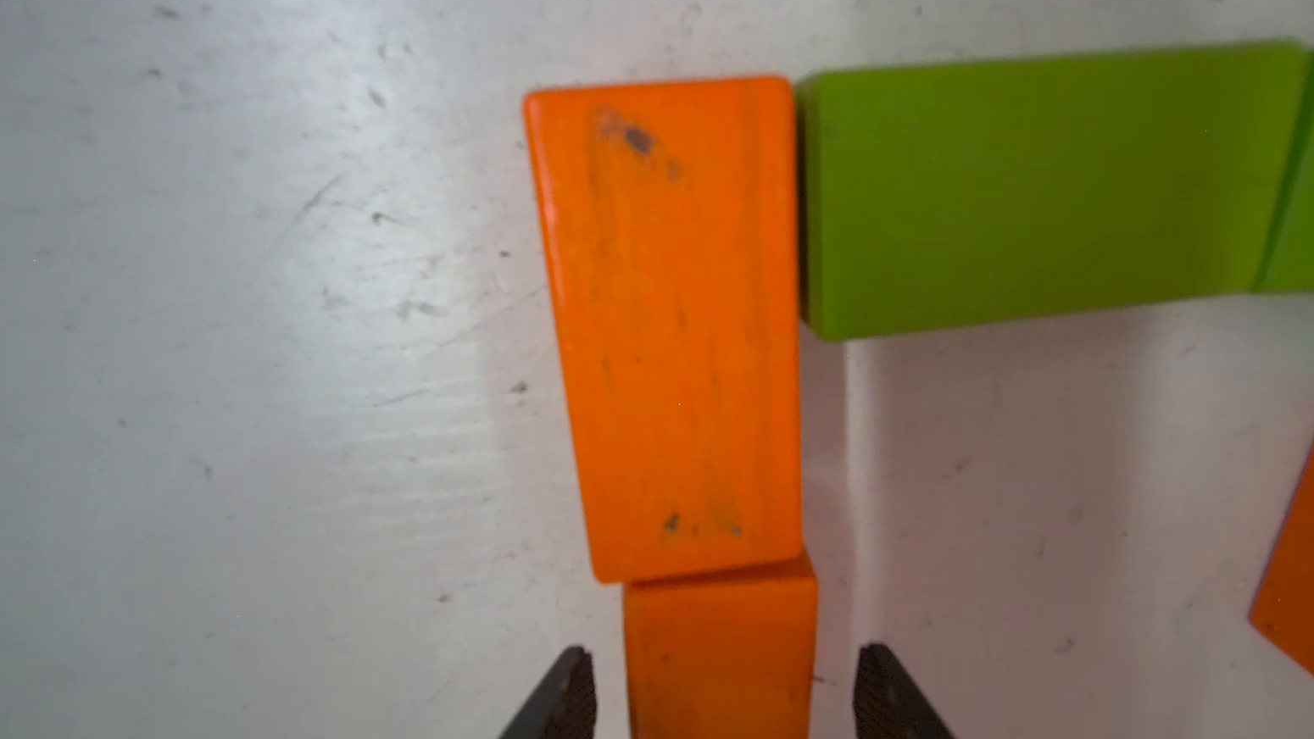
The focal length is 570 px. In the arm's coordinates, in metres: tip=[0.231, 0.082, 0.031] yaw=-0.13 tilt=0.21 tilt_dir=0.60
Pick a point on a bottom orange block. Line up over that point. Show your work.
Bottom orange block: at (716, 634)
Where the gripper would land: (735, 677)
Error right in the picture ≈ -0.004 m
Error up in the picture ≈ 0.015 m
Picture right, in the arm's axes = (cos(yaw), sin(yaw)) = (cos(-0.13), sin(-0.13)) = (0.992, -0.130)
Picture up, in the arm's axes = (-sin(yaw), cos(yaw)) = (0.130, 0.992)
Move = error right · picture right + error up · picture up = -0.004 · (0.992, -0.130) + 0.015 · (0.130, 0.992) = (-0.002, 0.015) m
Target = tip + move = (0.231, 0.082) + (-0.002, 0.015) = (0.229, 0.097) m
Length of the move = √((-0.002)² + 0.015²) = 0.015 m
Lined up to begin with (within 0.02 m)? 0.015 < 0.02, so yes
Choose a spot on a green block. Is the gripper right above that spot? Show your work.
Green block: at (1016, 189)
Where the gripper would land: (735, 677)
Error right in the picture ≈ 0.033 m
Error up in the picture ≈ 0.074 m
Picture right, in the arm's axes = (cos(yaw), sin(yaw)) = (cos(-0.13), sin(-0.13)) = (0.992, -0.130)
Picture up, in the arm's axes = (-sin(yaw), cos(yaw)) = (0.130, 0.992)
Move = error right · picture right + error up · picture up = 0.033 · (0.992, -0.130) + 0.074 · (0.130, 0.992) = (0.042, 0.069) m
Target = tip + move = (0.231, 0.082) + (0.042, 0.069) = (0.273, 0.151) m
Length of the move = √(0.042² + 0.069²) = 0.081 m
Lined up (within 0.02 m)? 0.081 ≥ 0.02, so no
